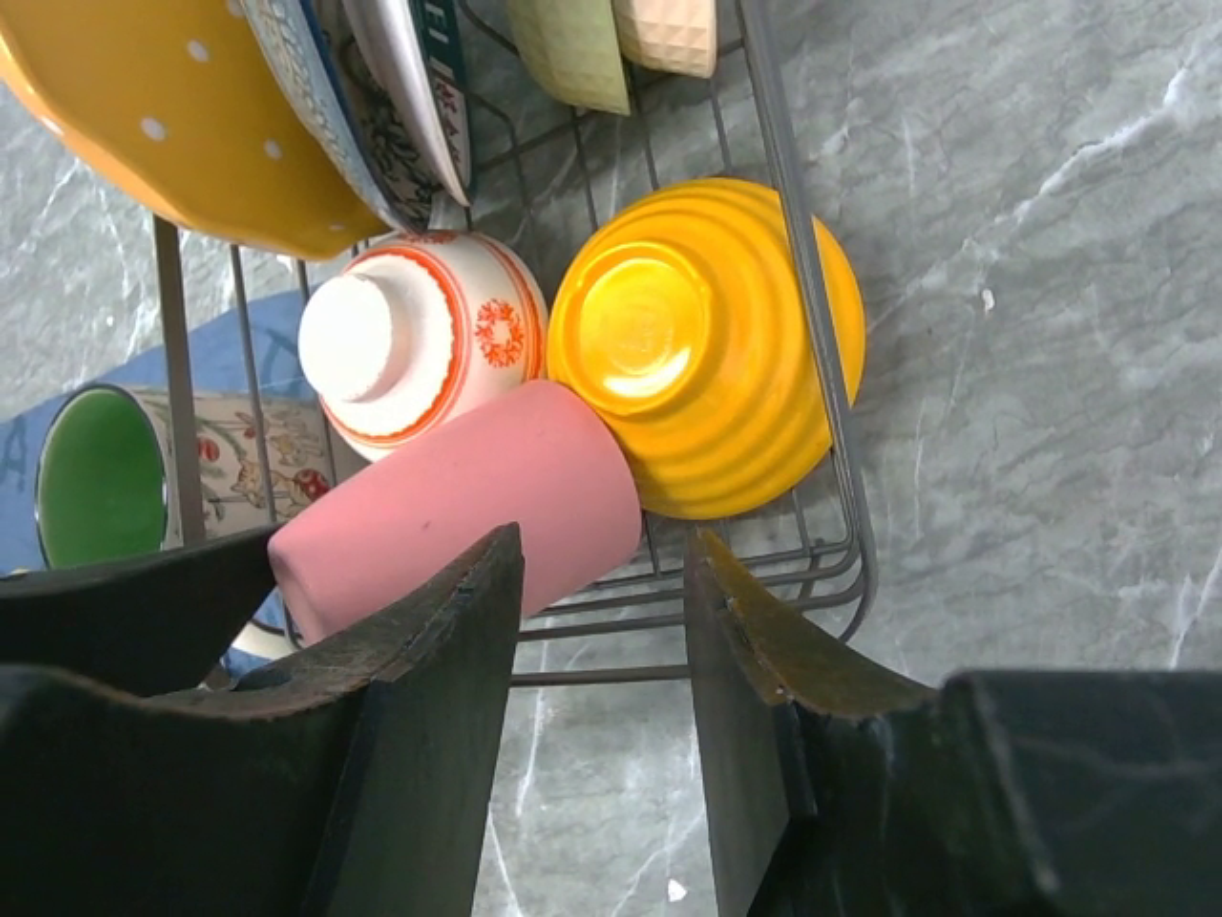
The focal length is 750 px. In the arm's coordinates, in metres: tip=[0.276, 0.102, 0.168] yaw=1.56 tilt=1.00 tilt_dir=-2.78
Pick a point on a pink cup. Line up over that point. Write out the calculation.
Pink cup: at (531, 459)
Spot straight below the gripper: (817, 513)
Offset right in the picture ≈ -0.070 m
Offset up in the picture ≈ 0.019 m
Picture right, in the arm's axes = (cos(yaw), sin(yaw)) = (cos(1.56), sin(1.56)) = (0.011, 1.000)
Picture up, in the arm's axes = (-sin(yaw), cos(yaw)) = (-1.000, 0.011)
Move = offset right · picture right + offset up · picture up = -0.070 · (0.011, 1.000) + 0.019 · (-1.000, 0.011) = (-0.020, -0.070) m
Goal = tip + move = (0.276, 0.102) + (-0.020, -0.070) = (0.256, 0.032) m
Distance to move = √((-0.020)² + (-0.070)²) = 0.073 m
Already lined up (within 0.02 m)? 0.073 ≥ 0.02, so no
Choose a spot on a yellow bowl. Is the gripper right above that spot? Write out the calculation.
Yellow bowl: at (676, 333)
Spot straight below the gripper: (817, 513)
Offset right in the picture ≈ -0.025 m
Offset up in the picture ≈ 0.059 m
Picture right, in the arm's axes = (cos(yaw), sin(yaw)) = (cos(1.56), sin(1.56)) = (0.011, 1.000)
Picture up, in the arm's axes = (-sin(yaw), cos(yaw)) = (-1.000, 0.011)
Move = offset right · picture right + offset up · picture up = -0.025 · (0.011, 1.000) + 0.059 · (-1.000, 0.011) = (-0.059, -0.024) m
Goal = tip + move = (0.276, 0.102) + (-0.059, -0.024) = (0.217, 0.078) m
Distance to move = √((-0.059)² + (-0.024)²) = 0.064 m
Lined up (within 0.02 m)? 0.064 ≥ 0.02, so no
